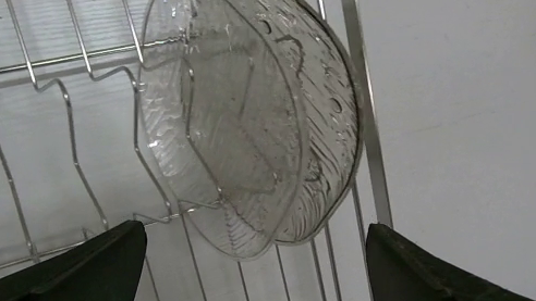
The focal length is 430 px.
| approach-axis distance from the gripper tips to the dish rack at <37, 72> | 5in |
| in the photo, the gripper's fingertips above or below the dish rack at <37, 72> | below |
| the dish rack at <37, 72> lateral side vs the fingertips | left |
